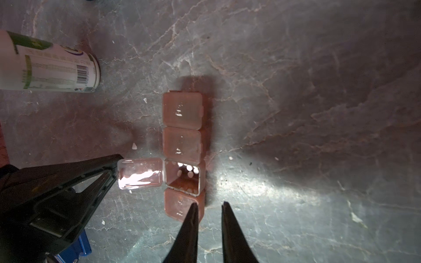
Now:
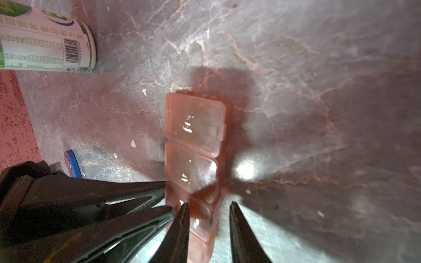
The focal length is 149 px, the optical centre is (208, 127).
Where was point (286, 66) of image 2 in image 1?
[242, 69]
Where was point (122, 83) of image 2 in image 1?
[124, 96]
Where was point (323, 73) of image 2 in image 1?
[261, 71]
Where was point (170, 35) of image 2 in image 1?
[165, 57]
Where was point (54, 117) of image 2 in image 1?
[44, 142]
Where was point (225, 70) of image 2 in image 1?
[206, 76]
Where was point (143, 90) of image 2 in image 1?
[144, 99]
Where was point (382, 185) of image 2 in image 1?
[301, 129]
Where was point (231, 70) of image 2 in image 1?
[209, 76]
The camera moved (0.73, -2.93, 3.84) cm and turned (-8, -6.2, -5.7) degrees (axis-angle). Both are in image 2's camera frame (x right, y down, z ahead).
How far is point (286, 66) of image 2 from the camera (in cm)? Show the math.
Match in image 1: (242, 69)
Lens distortion: small
With the camera's turn undone = (242, 69) rotated by (8, 6.2, 5.7) degrees = (270, 46)
Disparity in y = 46 - 66 = -20 px
Pixels from centre = 46 - 127 = -81 px
Depth = (focal length * move down - pixels from centre * move ahead) / disparity = (149 * (-2.93) - (-81) * 3.84) / (-20) = (-436.57 - (-311.04)) / (-20) = -125.53 / (-20) = 6.3 cm
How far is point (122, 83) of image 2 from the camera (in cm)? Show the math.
Match in image 1: (124, 96)
Lens distortion: small
With the camera's turn undone = (124, 96) rotated by (8, 6.2, 5.7) degrees = (145, 68)
Disparity in x = 145 - 122 = 23 px
Pixels from centre = 145 - 208 = -63 px
Depth = (focal length * move right - pixels from centre * move ahead) / disparity = (149 * 0.73 - (-63) * 3.84) / 23 = (108.77 - (-241.92)) / 23 = 350.69 / 23 = 15.2 cm
